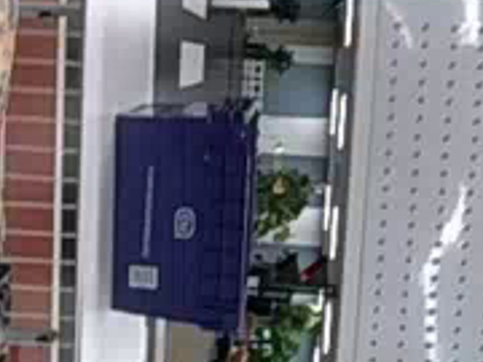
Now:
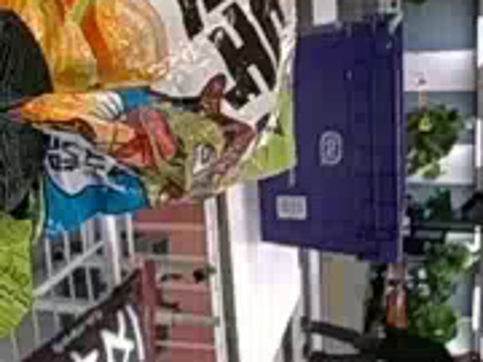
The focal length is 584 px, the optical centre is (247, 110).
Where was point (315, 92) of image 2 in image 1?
[175, 168]
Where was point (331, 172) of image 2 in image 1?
[183, 246]
